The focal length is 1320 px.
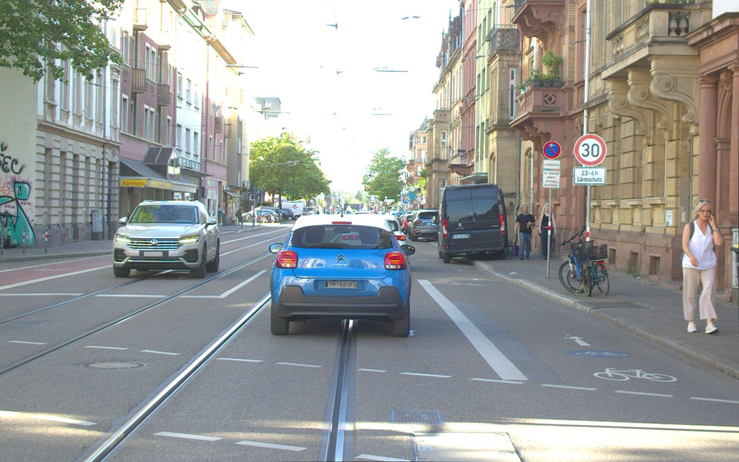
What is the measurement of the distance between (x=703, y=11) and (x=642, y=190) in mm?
7989

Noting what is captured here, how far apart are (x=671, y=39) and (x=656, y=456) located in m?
17.5

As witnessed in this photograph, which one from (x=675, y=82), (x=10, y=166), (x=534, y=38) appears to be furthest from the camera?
(x=534, y=38)

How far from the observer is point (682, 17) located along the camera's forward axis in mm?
25081

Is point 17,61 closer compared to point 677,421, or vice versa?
point 677,421

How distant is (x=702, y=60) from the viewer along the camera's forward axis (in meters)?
24.9

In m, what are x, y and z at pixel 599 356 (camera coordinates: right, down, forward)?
(2.55, 1.42, 14.52)

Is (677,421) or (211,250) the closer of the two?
(677,421)

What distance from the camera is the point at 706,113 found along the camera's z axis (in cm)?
2494

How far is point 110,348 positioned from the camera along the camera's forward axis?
45.7 feet

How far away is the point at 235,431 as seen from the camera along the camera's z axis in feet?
29.9

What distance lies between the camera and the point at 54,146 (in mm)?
46126

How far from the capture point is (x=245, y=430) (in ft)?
30.2

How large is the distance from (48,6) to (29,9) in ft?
8.99

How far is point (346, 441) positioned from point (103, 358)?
4.67m

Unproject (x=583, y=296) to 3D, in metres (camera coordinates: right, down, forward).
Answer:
(3.92, 1.27, 23.91)

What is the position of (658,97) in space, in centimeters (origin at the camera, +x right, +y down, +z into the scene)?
(598, -262, 2704)

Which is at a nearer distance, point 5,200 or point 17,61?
point 17,61

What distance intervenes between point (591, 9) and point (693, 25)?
1575 cm

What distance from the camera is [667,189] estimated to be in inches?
1143

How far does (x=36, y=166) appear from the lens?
45602mm

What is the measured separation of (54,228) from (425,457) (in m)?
39.5

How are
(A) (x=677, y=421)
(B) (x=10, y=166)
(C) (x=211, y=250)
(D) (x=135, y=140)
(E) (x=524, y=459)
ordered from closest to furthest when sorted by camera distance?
(E) (x=524, y=459)
(A) (x=677, y=421)
(C) (x=211, y=250)
(B) (x=10, y=166)
(D) (x=135, y=140)
